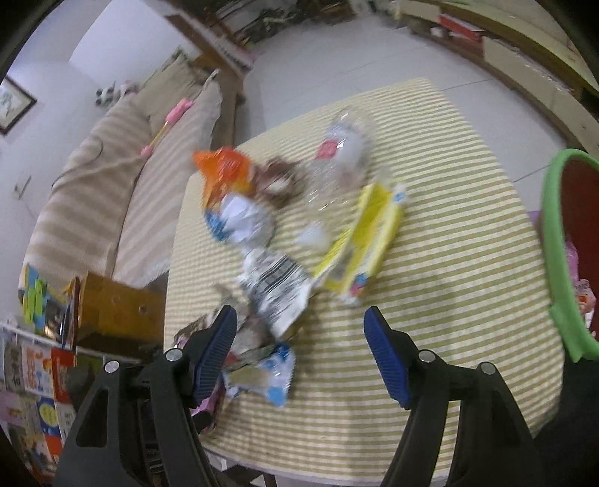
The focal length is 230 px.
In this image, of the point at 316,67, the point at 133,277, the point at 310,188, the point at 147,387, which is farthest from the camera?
the point at 316,67

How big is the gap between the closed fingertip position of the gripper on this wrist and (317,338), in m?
0.110

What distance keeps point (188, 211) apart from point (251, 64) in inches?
107.95

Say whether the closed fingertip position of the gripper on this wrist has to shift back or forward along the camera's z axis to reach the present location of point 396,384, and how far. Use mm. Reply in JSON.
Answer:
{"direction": "back", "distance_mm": 59}

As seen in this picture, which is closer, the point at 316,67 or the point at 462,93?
the point at 462,93

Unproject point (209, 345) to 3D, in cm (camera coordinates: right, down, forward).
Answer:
(-3.7, 3.8, 8.4)

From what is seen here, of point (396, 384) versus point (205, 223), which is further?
point (205, 223)

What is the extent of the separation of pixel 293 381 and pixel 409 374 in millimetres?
183

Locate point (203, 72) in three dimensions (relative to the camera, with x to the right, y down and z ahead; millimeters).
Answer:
(-721, -1352, 1210)

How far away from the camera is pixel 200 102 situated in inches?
39.90

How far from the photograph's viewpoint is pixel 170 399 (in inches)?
2.11

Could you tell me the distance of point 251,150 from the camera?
400mm

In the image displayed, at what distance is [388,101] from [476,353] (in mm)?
364

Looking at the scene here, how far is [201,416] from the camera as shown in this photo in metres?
0.182

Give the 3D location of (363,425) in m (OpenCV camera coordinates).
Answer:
(0.061, 0.166, 0.170)

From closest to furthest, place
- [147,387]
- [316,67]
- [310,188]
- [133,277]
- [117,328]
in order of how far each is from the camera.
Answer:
[147,387], [310,188], [117,328], [133,277], [316,67]

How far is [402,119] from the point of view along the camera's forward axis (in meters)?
0.268

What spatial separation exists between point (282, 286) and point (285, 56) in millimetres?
2605

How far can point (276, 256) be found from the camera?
251 mm

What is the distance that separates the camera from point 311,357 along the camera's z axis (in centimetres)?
22.0

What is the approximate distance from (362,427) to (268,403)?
0.357 feet

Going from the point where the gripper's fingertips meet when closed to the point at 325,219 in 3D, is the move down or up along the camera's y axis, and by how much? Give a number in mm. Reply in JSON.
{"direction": "up", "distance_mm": 70}

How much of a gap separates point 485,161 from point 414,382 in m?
0.273

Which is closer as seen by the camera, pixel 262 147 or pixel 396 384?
pixel 396 384

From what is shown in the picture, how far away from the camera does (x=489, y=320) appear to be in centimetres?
15.0

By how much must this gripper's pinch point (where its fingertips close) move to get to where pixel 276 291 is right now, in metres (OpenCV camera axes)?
(-0.023, 0.001, 0.095)

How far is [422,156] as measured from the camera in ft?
0.777
